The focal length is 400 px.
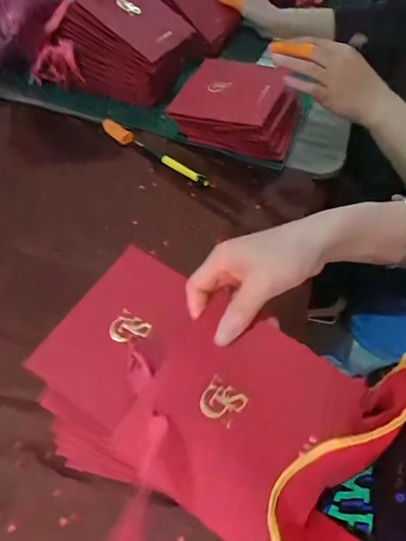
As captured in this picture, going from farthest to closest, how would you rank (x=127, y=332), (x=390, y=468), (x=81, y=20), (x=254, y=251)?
(x=81, y=20), (x=127, y=332), (x=254, y=251), (x=390, y=468)

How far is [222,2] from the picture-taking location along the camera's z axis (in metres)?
0.751

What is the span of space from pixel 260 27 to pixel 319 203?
0.433 m

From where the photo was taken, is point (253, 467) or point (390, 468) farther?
point (253, 467)

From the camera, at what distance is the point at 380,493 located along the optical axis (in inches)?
9.41

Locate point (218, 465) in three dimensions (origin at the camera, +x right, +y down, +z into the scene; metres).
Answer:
(0.011, 0.132, 0.274)

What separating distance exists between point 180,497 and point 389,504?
5.05 inches

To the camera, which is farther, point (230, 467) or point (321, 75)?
point (321, 75)

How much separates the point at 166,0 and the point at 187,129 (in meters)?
0.305

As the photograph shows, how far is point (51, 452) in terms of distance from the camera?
0.333 metres

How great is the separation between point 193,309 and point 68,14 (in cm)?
49.1

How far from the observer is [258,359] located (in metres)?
0.302

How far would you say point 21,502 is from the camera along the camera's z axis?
31.4 centimetres

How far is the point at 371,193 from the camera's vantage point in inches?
22.05

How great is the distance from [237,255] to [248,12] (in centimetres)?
64.6

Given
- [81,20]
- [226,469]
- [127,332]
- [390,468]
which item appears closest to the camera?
[390,468]

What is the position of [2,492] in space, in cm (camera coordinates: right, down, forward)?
(-15.7, 17.5, 31.8)

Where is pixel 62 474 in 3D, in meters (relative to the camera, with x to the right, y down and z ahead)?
(-0.113, 0.164, 0.325)

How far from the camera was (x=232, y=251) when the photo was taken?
1.001ft

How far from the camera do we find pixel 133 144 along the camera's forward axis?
566 millimetres

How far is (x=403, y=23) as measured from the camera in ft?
2.524

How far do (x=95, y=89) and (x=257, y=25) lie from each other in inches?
14.34
